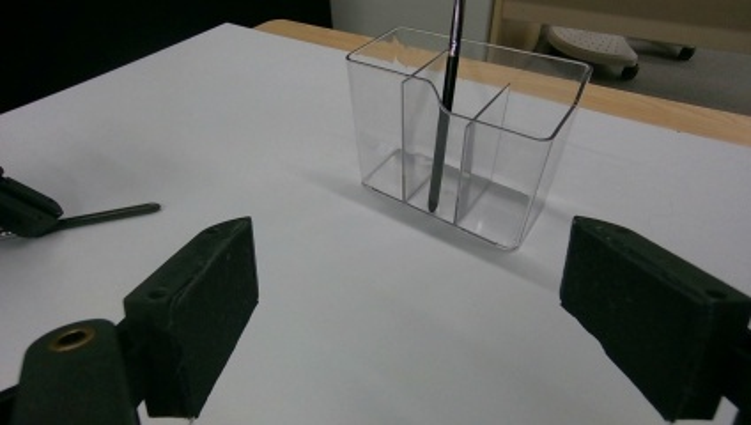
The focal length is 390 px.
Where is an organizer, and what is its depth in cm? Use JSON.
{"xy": [509, 117], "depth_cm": 25.0}
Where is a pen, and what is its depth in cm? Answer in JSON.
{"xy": [457, 18], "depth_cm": 23.3}
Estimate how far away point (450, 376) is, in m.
0.193
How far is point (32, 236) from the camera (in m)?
0.278
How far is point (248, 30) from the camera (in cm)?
57.0
